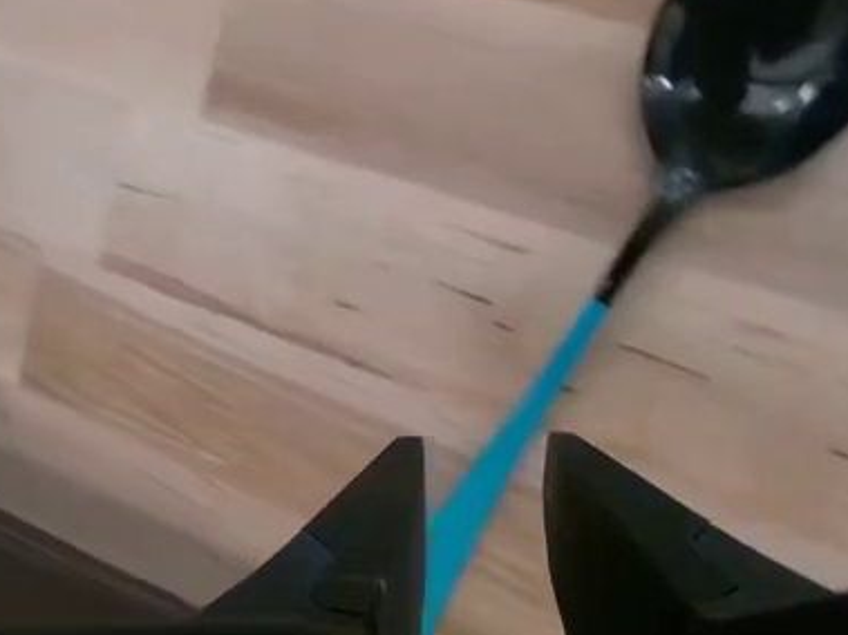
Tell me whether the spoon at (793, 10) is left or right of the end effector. right
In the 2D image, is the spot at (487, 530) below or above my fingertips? below
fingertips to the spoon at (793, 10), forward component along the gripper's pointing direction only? approx. 3.9 centimeters
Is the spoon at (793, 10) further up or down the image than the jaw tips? up
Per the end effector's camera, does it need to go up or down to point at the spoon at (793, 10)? up
